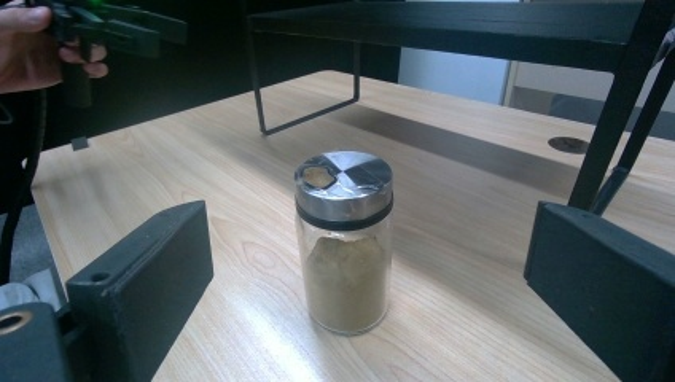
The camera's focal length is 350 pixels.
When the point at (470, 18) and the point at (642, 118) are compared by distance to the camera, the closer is the point at (470, 18).
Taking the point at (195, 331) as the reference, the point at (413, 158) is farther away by 23.8 centimetres.
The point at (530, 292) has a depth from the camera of 29.9 centimetres.
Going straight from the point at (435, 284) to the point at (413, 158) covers 25.3 centimetres.
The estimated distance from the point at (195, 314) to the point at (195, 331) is 1.9 centimetres.
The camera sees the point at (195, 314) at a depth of 30.6 centimetres.
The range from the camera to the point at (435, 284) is 31.6 centimetres.
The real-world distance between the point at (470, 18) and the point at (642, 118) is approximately 27.0 centimetres.
